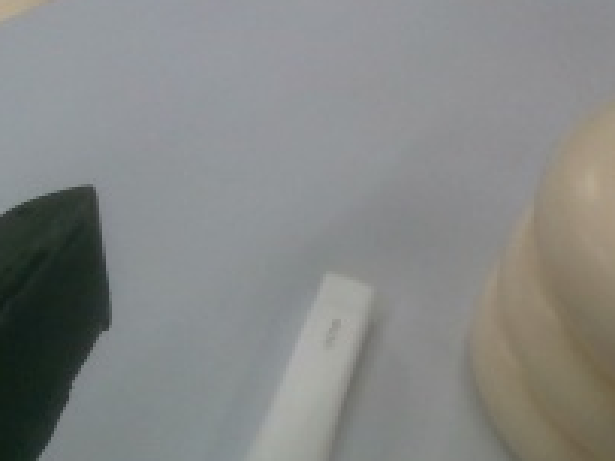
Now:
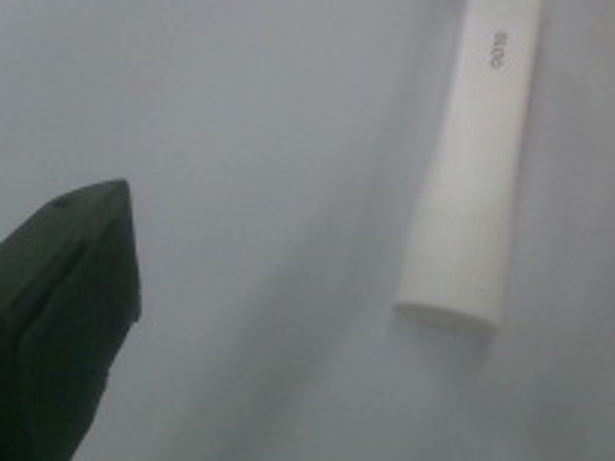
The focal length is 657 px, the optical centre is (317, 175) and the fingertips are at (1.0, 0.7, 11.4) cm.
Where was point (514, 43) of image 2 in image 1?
[344, 330]
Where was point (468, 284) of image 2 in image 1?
out of view
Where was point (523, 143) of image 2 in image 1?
[340, 413]
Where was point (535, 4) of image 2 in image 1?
[366, 302]
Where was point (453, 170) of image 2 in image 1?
[276, 428]
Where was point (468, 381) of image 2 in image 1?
out of view
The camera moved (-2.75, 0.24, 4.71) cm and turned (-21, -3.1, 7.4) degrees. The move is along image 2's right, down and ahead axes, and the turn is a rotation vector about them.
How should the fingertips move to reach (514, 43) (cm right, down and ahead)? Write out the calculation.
In image 1: (344, 330)
Lens distortion: small
Without the rotation = (344, 330) rotated by (21, 3.1, -7.4) degrees = (383, 80)
Shift in x = 383 − 514 = -131 px
Pixels from centre = 383 − 317 = 66 px
Depth = (focal length × move right − pixels from centre × move ahead) / shift = (657 × (-2.75) − 66 × 4.71) / (-131) = (-1806.75 − 310.86) / (-131) = -2117.61 / (-131) = 16.2 cm
Right of the camera = (x − centre x) × depth / focal length = (514 − 317) × 16.2 / 657 = 4.9 cm
Down from the camera = (y − centre y) × depth / focal length = (43 − 175) × 16.2 / 657 = -3.3 cm
Offset = (right, down, depth) − fingertips = (4.9, -3.3, 16.2) − (1.0, 0.7, 11.4) = (3.9, -4.0, 4.8) cm
Would closing now pinch that exact spot? no
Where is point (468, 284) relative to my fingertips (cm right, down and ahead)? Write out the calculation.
In image 1: out of view, so can't triangulate
Depth by eye ≈ 14.3 cm
Right of the camera = (x − centre x) × depth / focal length = (468 − 317) × 14.3 / 657 = 3.3 cm
Down from the camera = (y − centre y) × depth / focal length = (284 − 175) × 14.3 / 657 = 2.4 cm
Offset = (right, down, depth) − fingertips = (3.3, 2.4, 14.3) − (1.0, 0.7, 11.4) = (2.3, 1.7, 2.9) cm
Would closing now pinch that exact spot? no
